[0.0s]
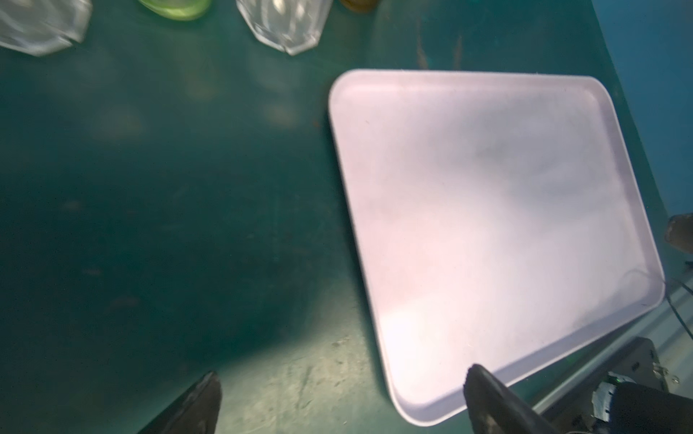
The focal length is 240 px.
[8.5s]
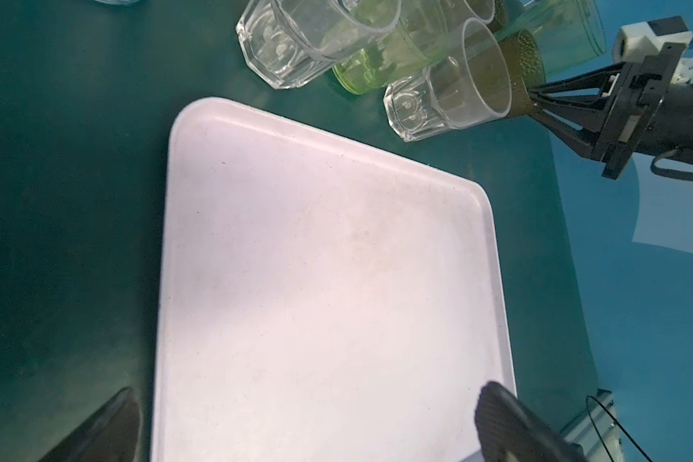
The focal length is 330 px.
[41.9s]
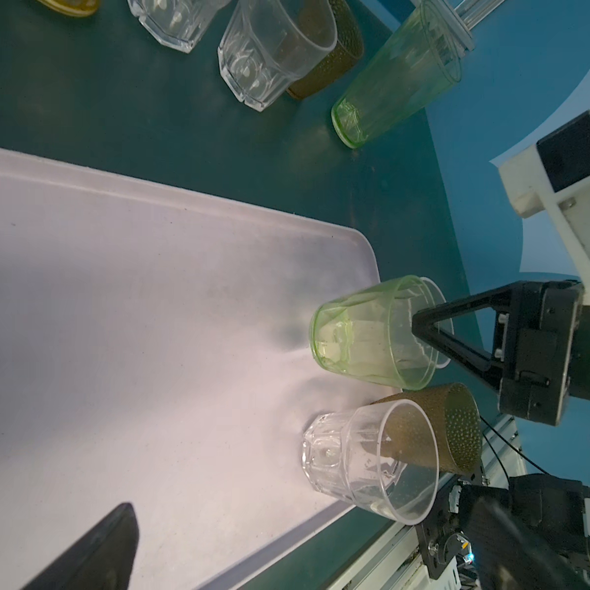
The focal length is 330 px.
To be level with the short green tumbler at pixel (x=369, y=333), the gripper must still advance 14.2 cm.
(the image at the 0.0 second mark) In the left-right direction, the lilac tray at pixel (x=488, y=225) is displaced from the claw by 14.6 cm right.
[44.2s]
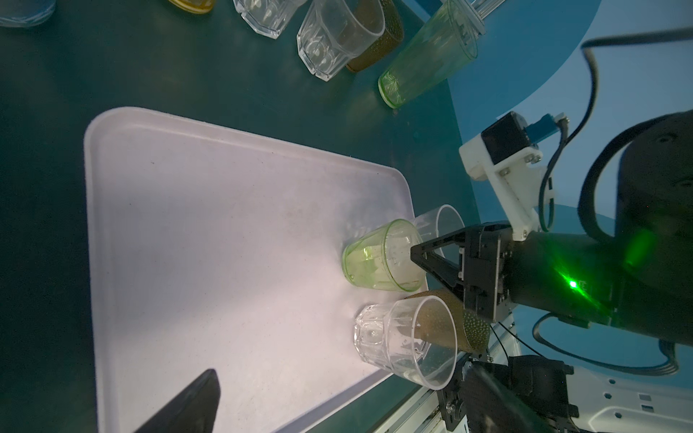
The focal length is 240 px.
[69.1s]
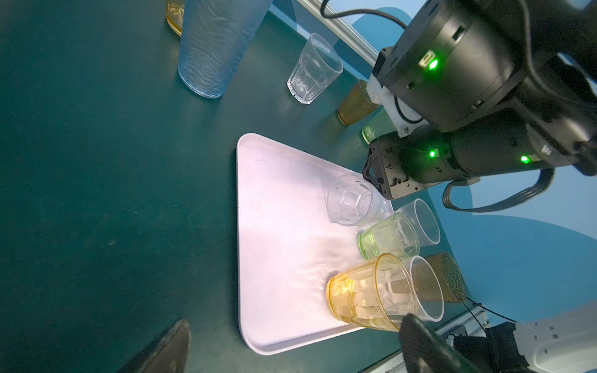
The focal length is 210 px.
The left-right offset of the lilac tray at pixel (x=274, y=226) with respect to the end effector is 2.4 cm left.
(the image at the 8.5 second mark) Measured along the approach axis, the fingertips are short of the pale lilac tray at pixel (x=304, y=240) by 14.4 cm.
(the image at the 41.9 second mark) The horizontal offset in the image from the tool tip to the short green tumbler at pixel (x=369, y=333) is 4.8 cm right.
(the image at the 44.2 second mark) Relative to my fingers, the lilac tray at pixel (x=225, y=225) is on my left.
